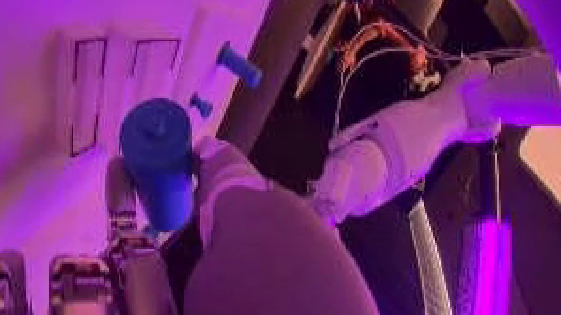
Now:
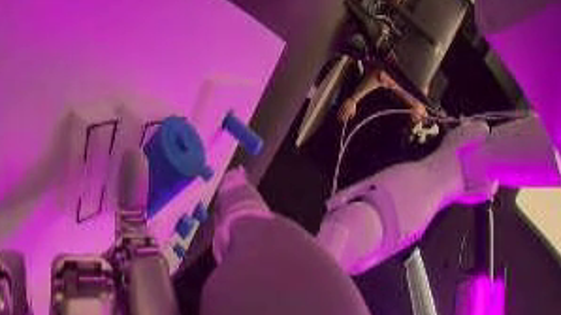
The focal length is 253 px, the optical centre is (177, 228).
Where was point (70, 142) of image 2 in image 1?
[59, 65]
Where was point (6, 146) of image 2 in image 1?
out of view
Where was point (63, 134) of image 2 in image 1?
[51, 58]
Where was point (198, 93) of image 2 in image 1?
[192, 21]
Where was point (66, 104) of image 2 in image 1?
[54, 25]
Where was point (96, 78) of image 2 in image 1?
out of view
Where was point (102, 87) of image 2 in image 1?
[91, 8]
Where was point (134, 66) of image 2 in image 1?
out of view
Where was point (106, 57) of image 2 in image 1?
out of view
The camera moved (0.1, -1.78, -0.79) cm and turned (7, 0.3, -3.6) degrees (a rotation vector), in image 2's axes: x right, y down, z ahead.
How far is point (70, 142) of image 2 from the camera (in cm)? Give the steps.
In image 1: (59, 65)
Lens distortion: too large to triangulate
Depth ≈ 12.3 cm
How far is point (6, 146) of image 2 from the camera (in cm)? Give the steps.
In image 1: out of view, so can't triangulate
Depth ≈ 9.4 cm
